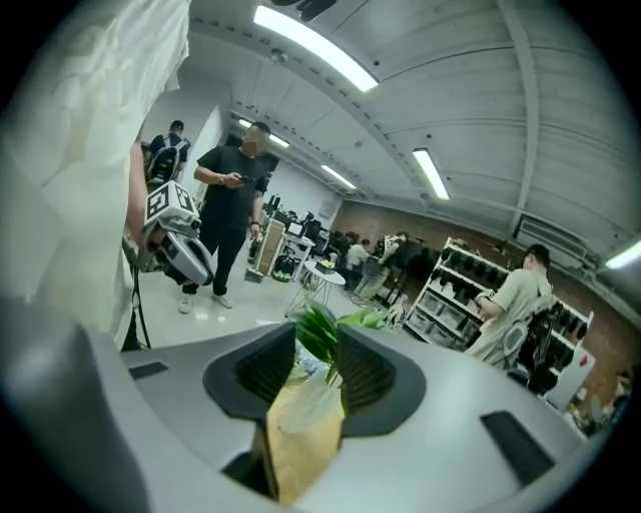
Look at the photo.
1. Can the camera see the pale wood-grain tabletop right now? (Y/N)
N.
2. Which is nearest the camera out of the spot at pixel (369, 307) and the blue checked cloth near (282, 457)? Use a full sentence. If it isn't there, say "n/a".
n/a
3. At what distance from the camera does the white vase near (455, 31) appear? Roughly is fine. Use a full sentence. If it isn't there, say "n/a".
n/a
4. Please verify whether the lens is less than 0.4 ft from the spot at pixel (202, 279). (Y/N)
N.
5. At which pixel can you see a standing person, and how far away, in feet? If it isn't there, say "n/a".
(228, 200), 3 ft
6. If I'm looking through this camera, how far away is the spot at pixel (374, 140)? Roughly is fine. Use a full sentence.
In camera coordinates, the spot at pixel (374, 140) has a depth of 7 ft.
